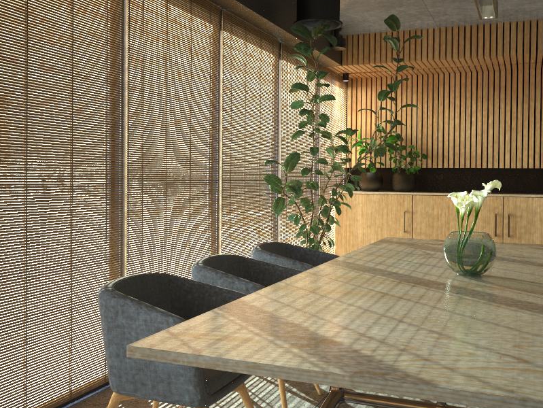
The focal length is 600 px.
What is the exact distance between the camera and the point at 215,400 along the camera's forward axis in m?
2.88

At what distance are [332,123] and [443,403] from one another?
6.96 m

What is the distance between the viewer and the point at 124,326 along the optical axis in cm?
291

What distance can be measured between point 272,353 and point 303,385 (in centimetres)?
258

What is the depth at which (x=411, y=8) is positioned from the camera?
7.05 meters

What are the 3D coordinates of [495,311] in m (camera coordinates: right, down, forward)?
(0.93, 0.45, 2.49)

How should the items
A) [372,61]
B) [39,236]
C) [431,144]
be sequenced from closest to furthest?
[39,236] < [372,61] < [431,144]

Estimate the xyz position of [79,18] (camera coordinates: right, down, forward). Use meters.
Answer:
(-1.24, -1.20, 3.90)

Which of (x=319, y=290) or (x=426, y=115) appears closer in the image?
(x=319, y=290)

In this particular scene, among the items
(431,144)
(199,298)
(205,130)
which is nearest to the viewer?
(199,298)

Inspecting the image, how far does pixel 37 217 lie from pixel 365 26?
5.63m

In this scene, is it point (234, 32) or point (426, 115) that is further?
point (426, 115)

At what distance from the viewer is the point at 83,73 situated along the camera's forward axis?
3940mm

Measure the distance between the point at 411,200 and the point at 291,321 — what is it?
21.9ft

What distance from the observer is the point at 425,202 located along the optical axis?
28.2 ft

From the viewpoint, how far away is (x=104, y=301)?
2964mm

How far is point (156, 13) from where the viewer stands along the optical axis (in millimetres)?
4701

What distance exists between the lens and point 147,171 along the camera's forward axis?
463cm

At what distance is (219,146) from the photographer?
574 centimetres

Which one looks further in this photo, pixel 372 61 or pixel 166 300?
pixel 372 61

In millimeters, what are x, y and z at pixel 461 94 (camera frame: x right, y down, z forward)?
(2854, -1646, 8927)

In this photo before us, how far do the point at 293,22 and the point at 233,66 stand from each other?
847 mm

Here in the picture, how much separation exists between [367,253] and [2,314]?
7.94 ft
